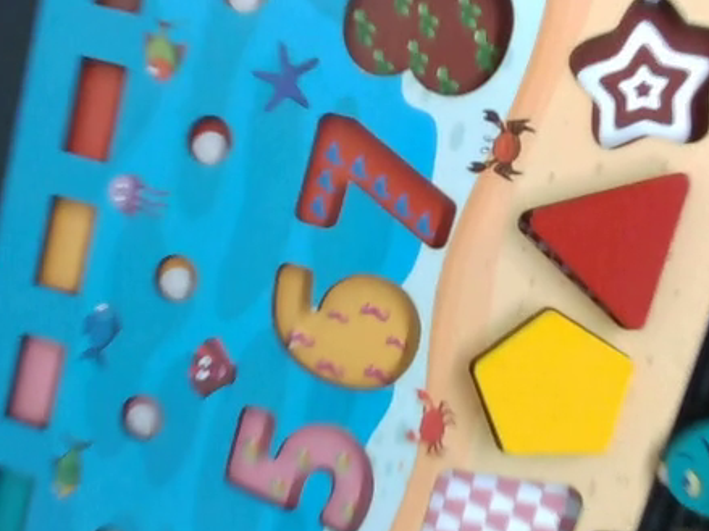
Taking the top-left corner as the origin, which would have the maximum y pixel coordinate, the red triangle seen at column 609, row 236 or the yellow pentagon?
the yellow pentagon
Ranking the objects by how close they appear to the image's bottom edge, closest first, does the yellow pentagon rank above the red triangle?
yes
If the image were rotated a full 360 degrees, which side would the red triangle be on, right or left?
right
